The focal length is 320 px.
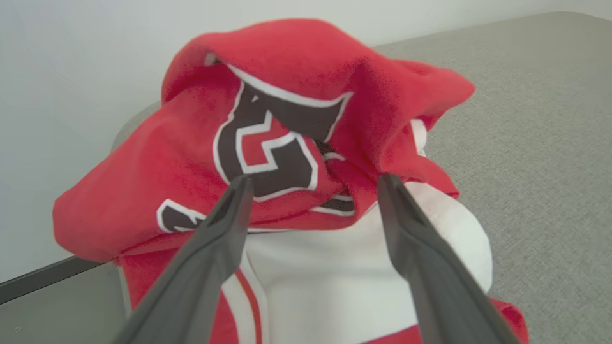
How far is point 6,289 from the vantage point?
463 millimetres

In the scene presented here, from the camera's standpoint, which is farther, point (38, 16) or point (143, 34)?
point (143, 34)

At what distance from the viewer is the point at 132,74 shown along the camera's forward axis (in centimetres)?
39.9

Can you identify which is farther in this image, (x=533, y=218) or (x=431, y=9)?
(x=431, y=9)

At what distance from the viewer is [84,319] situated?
454mm

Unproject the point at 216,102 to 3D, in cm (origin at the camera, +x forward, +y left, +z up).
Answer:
(12.4, 3.5, 2.7)

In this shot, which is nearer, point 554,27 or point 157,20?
point 157,20

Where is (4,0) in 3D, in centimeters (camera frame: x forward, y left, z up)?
(28.5, 29.1, 16.6)

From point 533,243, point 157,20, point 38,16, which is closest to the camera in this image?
point 533,243

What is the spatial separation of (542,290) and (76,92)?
1.637 feet

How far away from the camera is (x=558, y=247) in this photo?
0.711ft

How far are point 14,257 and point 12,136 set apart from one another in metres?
0.25

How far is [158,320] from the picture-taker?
6.2cm

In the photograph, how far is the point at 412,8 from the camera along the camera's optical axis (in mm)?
547

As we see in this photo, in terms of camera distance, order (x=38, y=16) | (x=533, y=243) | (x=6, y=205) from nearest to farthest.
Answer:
(x=533, y=243) → (x=38, y=16) → (x=6, y=205)

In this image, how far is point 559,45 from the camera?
466 millimetres

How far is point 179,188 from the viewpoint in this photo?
0.12m

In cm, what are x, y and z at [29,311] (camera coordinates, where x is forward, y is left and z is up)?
(44.9, 41.2, -20.8)

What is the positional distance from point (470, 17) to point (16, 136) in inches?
30.90

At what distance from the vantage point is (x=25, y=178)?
1.398 ft

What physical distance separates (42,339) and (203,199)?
1.671 ft

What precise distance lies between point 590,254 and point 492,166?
89mm
